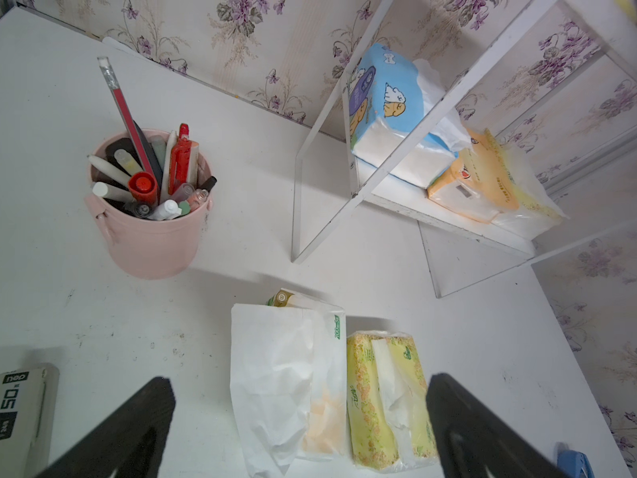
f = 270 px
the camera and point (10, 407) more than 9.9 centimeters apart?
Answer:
yes
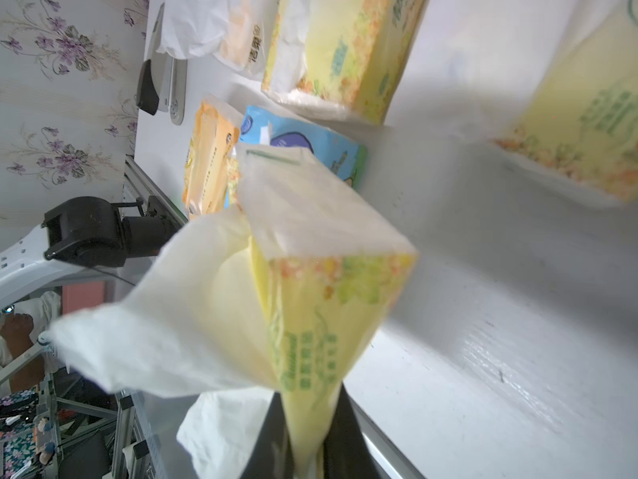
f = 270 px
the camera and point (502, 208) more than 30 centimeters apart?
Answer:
no
